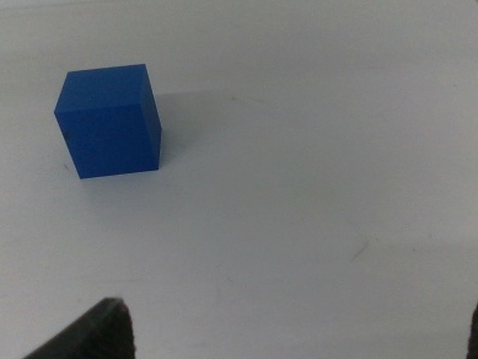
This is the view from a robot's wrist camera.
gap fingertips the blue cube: 25.5 cm.
